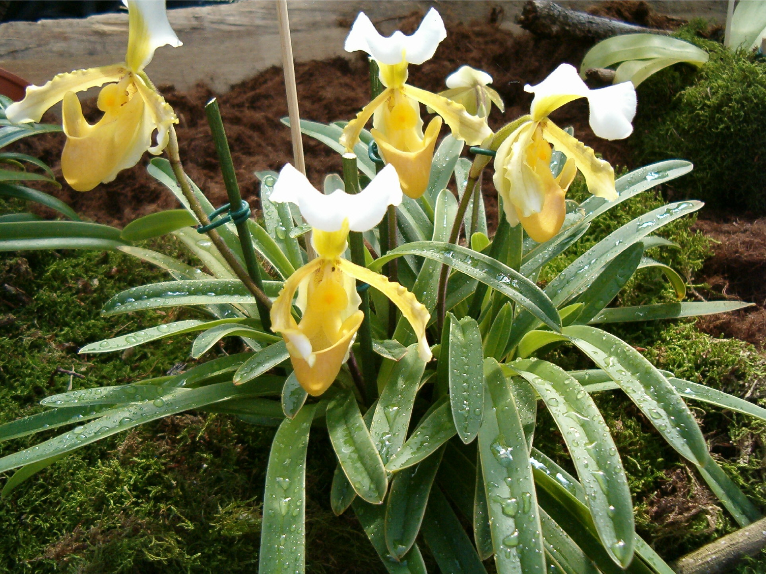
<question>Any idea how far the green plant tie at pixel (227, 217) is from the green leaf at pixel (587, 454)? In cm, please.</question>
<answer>Somewhere around 18.2 centimeters.</answer>
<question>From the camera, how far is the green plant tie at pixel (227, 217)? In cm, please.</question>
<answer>Looks like 33.4 centimeters.</answer>
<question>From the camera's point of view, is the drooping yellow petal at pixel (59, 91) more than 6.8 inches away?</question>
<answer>Yes</answer>
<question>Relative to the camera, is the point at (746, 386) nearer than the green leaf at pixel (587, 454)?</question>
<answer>No</answer>
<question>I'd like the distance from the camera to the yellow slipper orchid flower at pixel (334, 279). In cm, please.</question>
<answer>Depth: 29.3 centimeters.</answer>
